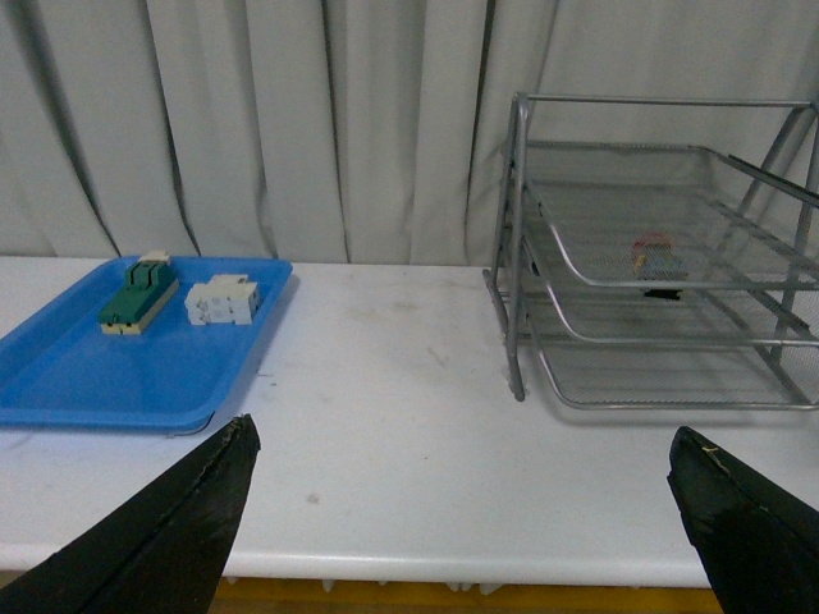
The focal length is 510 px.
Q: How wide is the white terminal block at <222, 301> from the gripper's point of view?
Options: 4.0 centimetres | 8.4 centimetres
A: 8.4 centimetres
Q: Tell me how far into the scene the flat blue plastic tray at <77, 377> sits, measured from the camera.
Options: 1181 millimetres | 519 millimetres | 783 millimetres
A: 519 millimetres
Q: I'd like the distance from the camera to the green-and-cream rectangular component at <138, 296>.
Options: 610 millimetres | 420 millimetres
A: 610 millimetres
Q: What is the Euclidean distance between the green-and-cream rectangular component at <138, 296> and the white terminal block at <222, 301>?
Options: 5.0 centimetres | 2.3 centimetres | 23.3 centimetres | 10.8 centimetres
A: 10.8 centimetres
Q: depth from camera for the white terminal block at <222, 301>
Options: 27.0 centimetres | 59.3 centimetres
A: 59.3 centimetres
